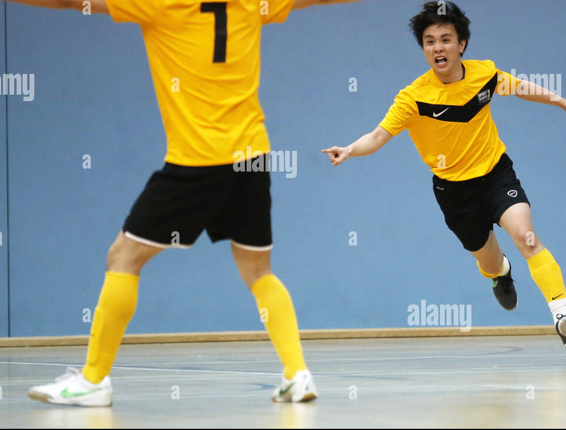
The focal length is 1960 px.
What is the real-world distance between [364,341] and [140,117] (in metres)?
2.49

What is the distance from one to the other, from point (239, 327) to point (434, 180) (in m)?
4.61

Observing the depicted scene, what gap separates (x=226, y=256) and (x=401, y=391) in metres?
7.58

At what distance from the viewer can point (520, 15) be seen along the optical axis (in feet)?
51.9

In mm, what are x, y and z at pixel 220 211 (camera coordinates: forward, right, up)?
(6831, -217, 12)

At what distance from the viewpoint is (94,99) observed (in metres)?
15.1

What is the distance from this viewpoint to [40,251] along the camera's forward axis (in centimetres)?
1500

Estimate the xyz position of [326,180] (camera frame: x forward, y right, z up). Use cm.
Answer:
(1550, 35, 28)

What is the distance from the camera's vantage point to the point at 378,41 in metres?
15.6

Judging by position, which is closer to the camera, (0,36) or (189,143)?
(189,143)

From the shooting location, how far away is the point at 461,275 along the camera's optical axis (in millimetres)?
15576

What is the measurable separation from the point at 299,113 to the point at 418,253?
1462 mm

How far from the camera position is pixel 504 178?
10.3m

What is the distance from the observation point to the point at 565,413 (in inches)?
247

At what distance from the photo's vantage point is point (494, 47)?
15758 mm

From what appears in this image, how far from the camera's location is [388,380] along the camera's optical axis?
28.6ft

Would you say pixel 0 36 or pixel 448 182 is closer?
pixel 448 182

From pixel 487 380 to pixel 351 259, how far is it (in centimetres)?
692

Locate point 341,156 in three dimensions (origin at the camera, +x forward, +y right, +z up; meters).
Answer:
(8.70, 0.26, 0.26)

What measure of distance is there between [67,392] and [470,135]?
4.16 meters

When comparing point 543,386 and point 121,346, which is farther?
point 121,346
